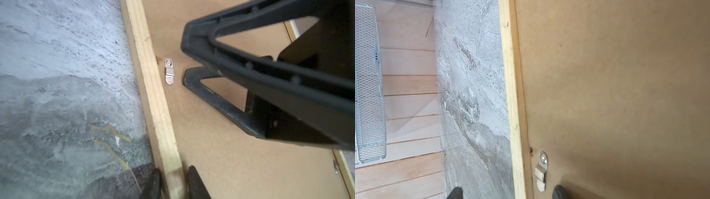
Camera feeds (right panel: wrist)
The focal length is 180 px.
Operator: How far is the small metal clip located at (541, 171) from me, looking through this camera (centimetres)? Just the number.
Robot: 11.2
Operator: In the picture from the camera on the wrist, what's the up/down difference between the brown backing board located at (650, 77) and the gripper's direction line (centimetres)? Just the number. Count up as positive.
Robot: +6.6
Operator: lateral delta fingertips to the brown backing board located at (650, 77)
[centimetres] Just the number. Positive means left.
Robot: -4.8
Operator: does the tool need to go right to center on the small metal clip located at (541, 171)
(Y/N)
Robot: Y.
